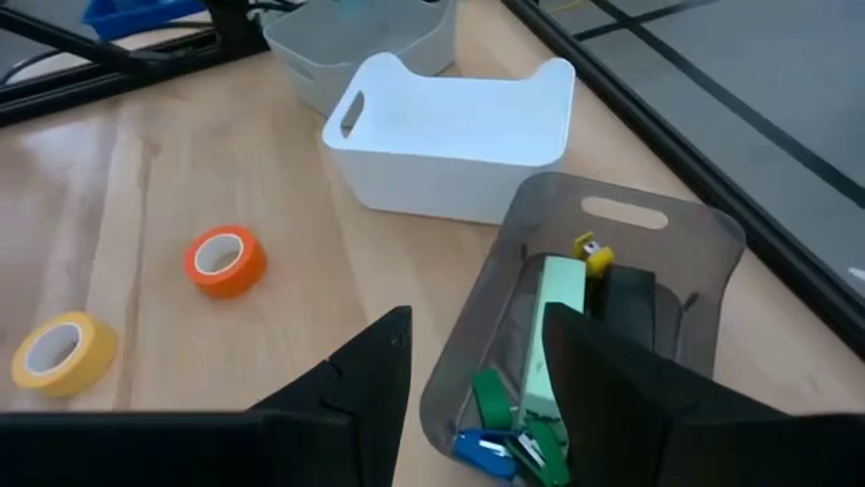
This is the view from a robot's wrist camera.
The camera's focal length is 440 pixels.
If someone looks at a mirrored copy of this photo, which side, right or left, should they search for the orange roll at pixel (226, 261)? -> right
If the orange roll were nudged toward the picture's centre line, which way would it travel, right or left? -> right
